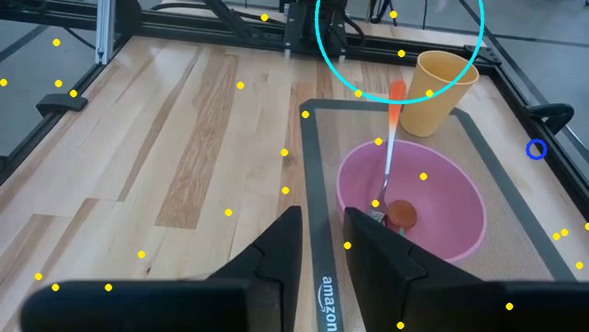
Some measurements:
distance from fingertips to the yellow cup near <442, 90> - 14.0 inches
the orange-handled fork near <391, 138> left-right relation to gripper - right
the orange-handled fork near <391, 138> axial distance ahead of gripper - 9.2 inches
